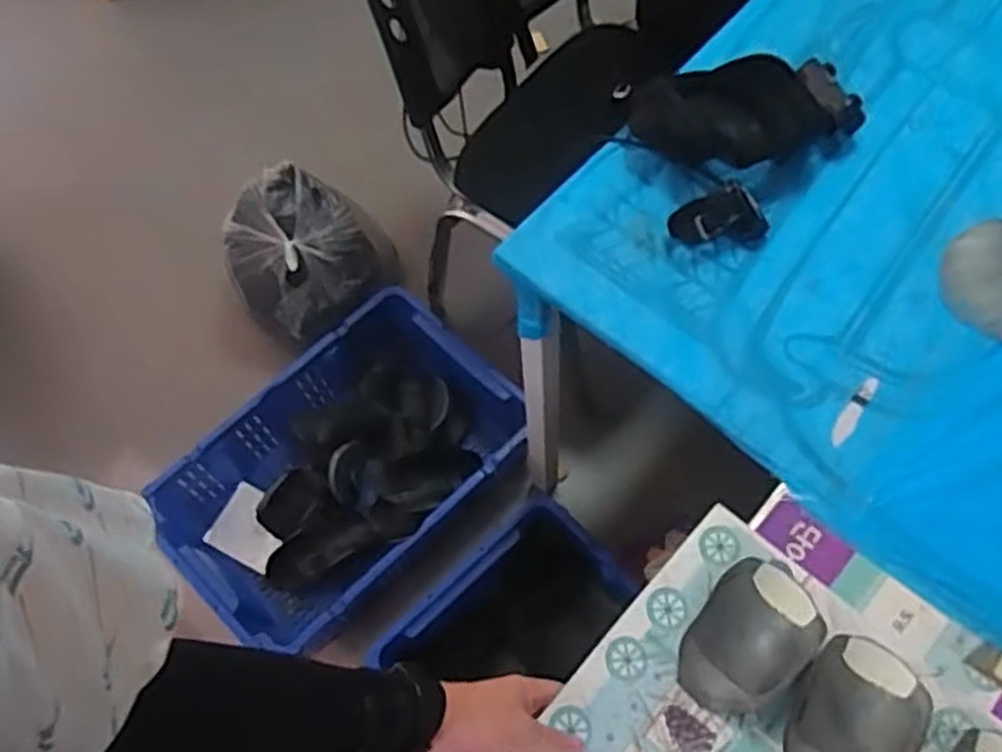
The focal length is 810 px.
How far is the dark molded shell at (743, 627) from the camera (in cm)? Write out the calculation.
Edge pixels: (793, 575), (697, 704)
Real size ≈ 14.8 cm
Size in the image = sqrt((793 - 697)^2 + (704 - 575)^2) = 161 px
Distance from the camera = focal length * real size / size in the image = 810 * 14.8 / 161 = 74.5 cm
